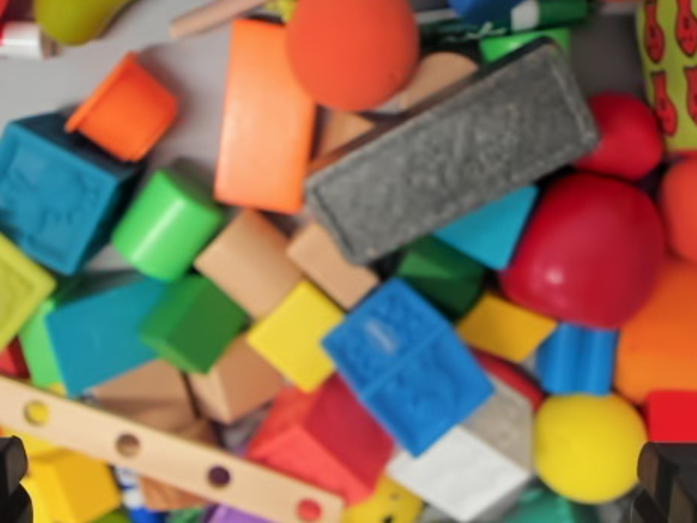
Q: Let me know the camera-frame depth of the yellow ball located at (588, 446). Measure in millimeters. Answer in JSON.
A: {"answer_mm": 399}
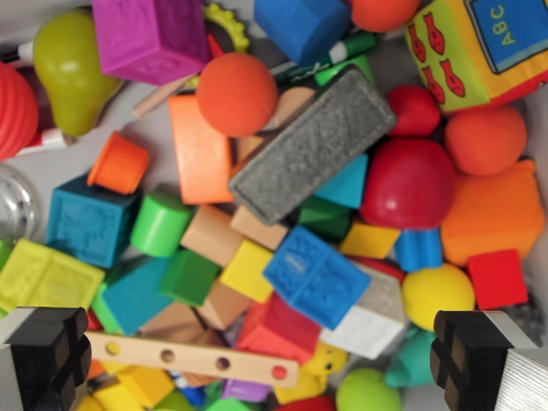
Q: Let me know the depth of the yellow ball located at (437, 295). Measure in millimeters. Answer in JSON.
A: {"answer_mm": 376}
